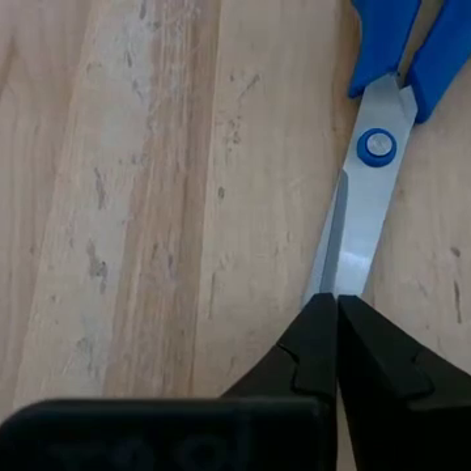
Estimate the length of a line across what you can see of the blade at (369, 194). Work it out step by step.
Real size ≈ 1.4 cm
Edges: (338, 185), (389, 201)
Size in the image = √((389 − 338)² + (201 − 185)²) = 53 px
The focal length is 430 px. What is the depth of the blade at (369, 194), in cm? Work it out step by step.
Depth = focal length × real size / size in the image = 430 × 1.4 / 53 = 11.4 cm
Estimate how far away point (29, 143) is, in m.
0.126
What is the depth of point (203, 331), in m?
0.112
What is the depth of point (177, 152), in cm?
12.6
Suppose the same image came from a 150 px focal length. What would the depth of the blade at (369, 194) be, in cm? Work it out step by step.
Depth = focal length × real size / size in the image = 150 × 1.4 / 53 = 4.0 cm
